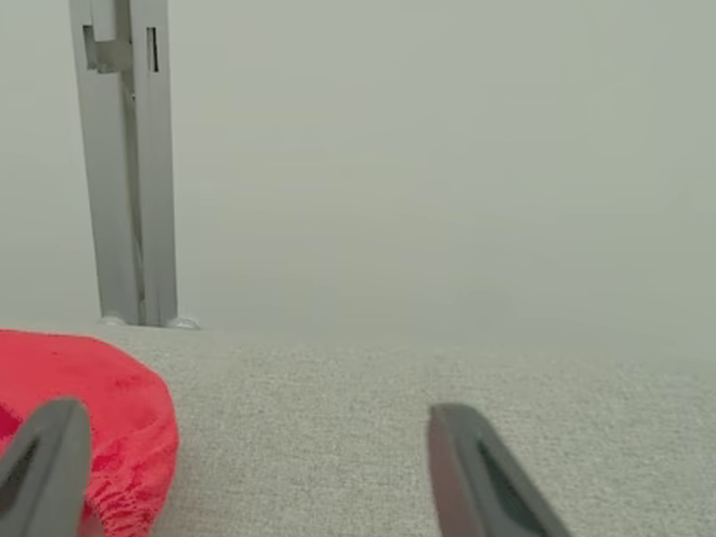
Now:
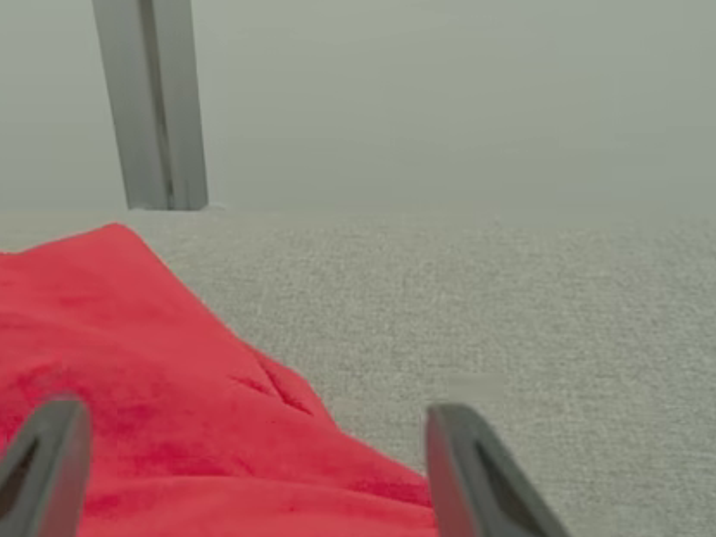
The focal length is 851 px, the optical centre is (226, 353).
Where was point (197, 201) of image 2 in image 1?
[167, 312]
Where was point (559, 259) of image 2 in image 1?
[488, 393]
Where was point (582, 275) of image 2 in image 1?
[507, 408]
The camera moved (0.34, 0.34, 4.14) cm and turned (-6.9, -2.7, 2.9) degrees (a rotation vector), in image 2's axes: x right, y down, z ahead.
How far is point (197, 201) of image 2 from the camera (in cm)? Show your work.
In image 1: (167, 312)
Lens distortion: small
Corrected for the turn = (167, 312) rotated by (6.9, 2.7, -2.9) degrees = (202, 210)
Parallax in y = 210 - 201 = 9 px, too small to triangulate
Estimated depth ≈ 76.3 cm
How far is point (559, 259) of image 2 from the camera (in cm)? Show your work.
In image 1: (488, 393)
Lens distortion: small
Corrected for the turn = (488, 393) rotated by (6.9, 2.7, -2.9) degrees = (532, 276)
Parallax in x = 532 - 559 = -27 px
Pixels from centre = 532 - 226 = 306 px
Depth = (focal length · move right - pixels from centre · move ahead) / parallax = (851 · 0.34 - 306 · 4.14) / (-27) = (289.34 - 1266.84) / (-27) = -977.5 / (-27) = 36.2 cm
